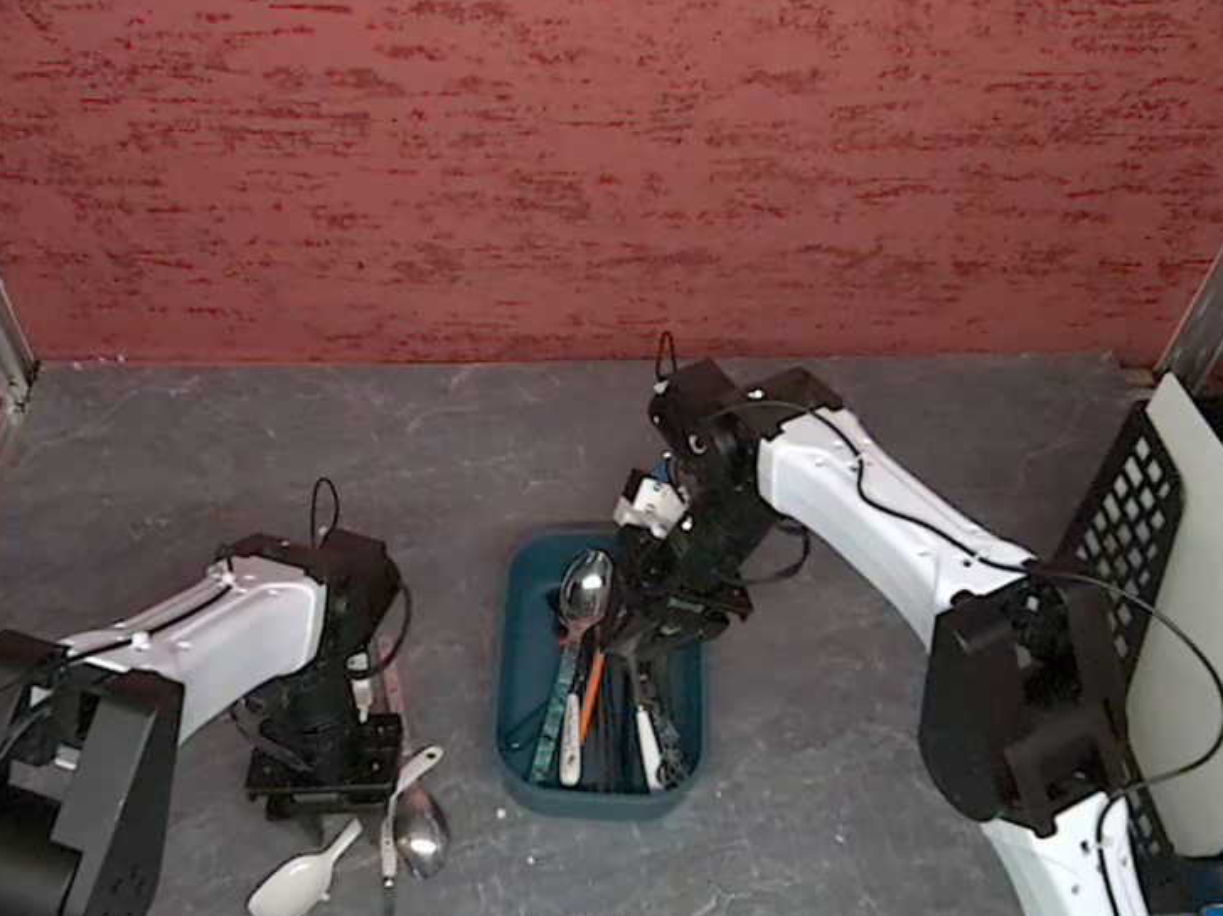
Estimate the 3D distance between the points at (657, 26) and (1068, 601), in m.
0.580
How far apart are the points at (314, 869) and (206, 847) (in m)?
0.087
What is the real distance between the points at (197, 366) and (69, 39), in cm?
35.2
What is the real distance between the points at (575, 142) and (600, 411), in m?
0.276
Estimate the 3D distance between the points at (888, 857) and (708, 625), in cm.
22.4
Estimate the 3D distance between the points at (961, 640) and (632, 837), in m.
0.396
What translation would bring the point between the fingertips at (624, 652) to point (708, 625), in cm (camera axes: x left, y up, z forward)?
-5.9, 2.8, -5.7
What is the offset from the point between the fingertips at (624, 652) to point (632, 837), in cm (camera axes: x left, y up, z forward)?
-0.4, -13.6, -3.3
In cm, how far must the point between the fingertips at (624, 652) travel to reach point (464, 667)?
14.2
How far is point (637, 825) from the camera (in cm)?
92.8
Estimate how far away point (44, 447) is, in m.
1.172
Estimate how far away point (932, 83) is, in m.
1.011
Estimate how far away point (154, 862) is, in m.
0.537
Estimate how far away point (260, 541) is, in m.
0.736
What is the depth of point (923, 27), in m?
0.975
